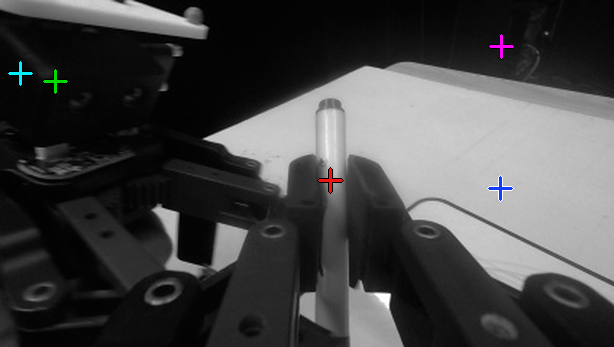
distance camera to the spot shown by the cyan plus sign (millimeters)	94
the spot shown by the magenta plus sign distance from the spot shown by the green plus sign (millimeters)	1530
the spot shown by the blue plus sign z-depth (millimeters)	273
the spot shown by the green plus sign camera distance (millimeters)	97
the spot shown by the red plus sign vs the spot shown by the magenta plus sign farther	spot shown by the magenta plus sign
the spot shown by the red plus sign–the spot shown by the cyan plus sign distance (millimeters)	99
